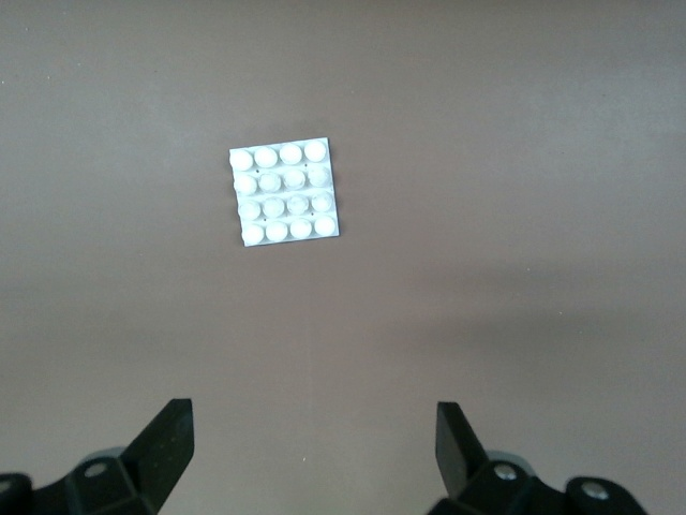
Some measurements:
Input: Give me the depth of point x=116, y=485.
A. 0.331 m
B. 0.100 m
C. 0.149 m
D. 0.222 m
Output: B.
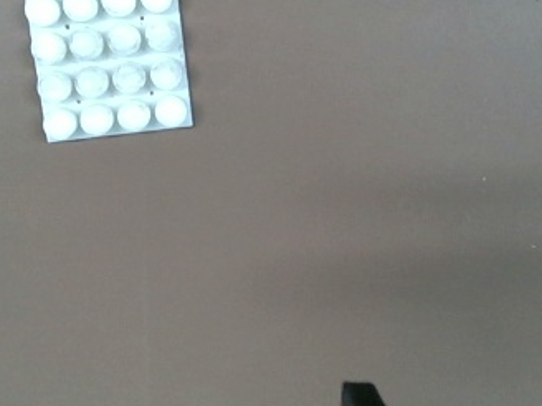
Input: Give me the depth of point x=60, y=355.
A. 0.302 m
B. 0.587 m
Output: B.
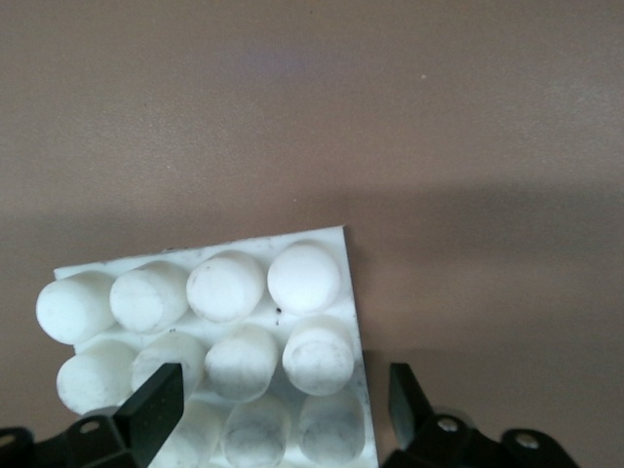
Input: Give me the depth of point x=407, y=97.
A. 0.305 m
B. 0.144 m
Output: B.
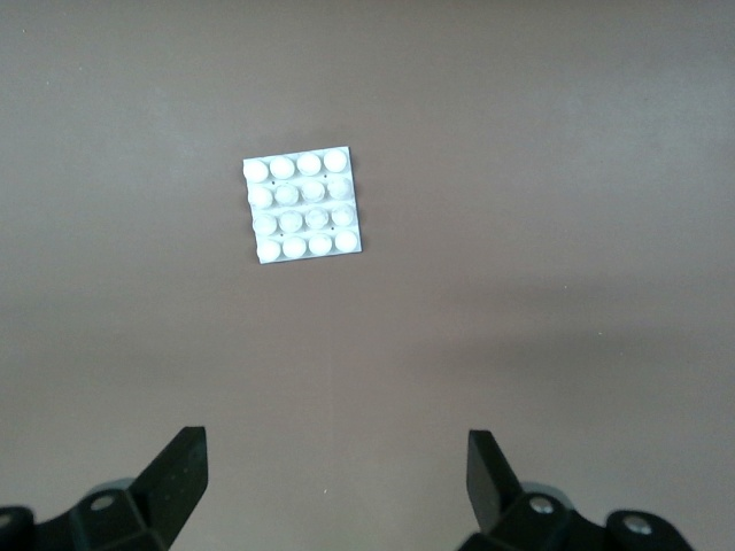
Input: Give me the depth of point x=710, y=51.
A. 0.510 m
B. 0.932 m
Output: A.
